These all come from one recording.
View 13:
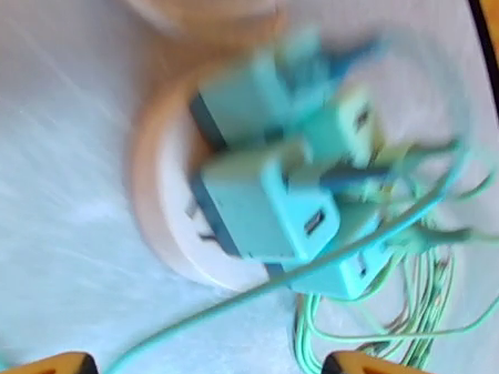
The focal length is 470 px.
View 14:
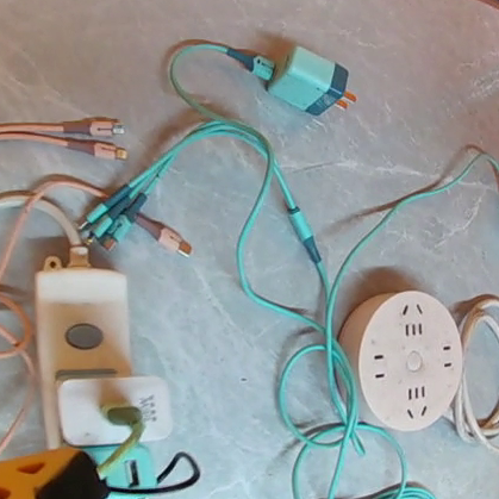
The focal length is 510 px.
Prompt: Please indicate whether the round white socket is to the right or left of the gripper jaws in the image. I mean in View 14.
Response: right

